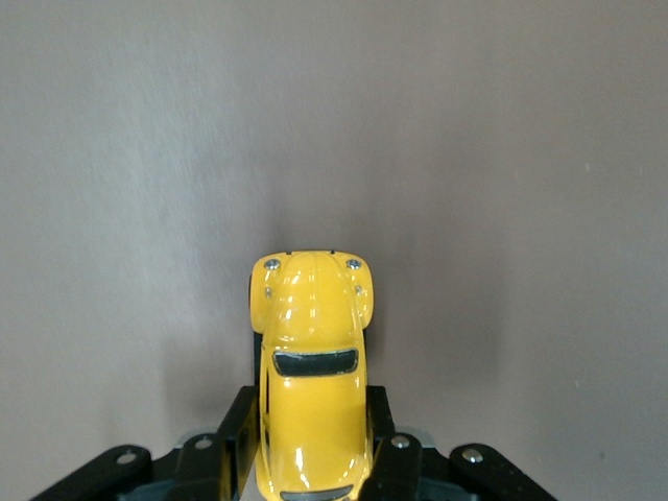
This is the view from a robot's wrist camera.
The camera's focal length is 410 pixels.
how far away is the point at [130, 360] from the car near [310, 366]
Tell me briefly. Looks like 7.9 cm.
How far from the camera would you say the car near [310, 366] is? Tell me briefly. Depth: 13.5 cm.
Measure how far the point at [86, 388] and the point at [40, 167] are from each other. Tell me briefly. Around 8.8 cm.
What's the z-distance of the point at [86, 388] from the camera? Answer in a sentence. The camera is 16.0 cm from the point at [86, 388].
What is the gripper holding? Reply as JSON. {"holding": "yellow toy car"}
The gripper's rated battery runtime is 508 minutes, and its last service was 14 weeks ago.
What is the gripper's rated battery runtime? 508 minutes
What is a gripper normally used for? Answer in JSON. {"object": "gripper", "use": "grasping and holding things"}
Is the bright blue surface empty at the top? The surface is grey, not bright blue, and it is empty at the top.
